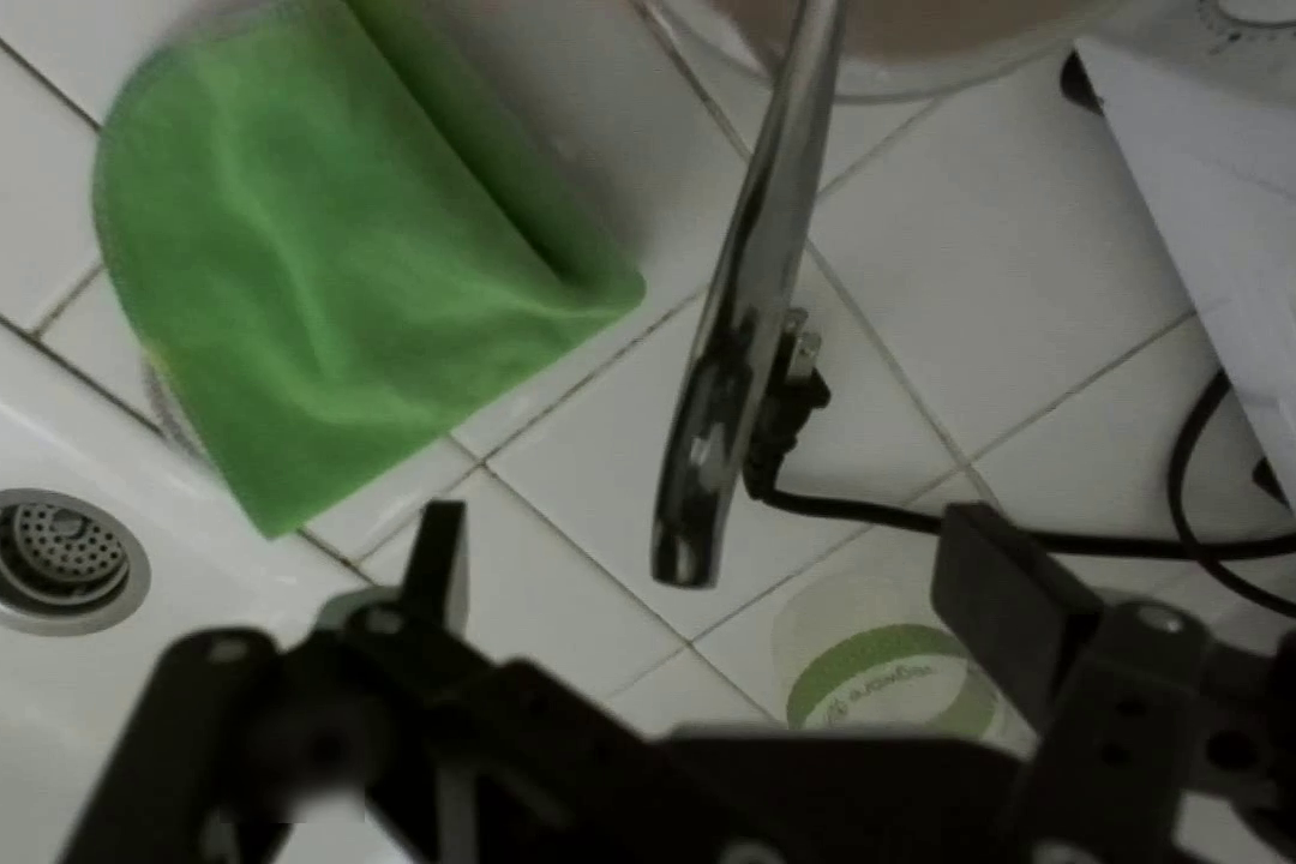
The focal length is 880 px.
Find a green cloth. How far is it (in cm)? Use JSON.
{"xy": [346, 264], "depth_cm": 20.2}
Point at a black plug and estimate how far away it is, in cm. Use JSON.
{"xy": [784, 413], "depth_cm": 24.3}
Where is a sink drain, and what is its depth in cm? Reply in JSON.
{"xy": [52, 562], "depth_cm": 50.8}
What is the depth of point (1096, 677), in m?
0.10
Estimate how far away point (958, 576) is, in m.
0.15
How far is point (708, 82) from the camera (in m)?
0.21
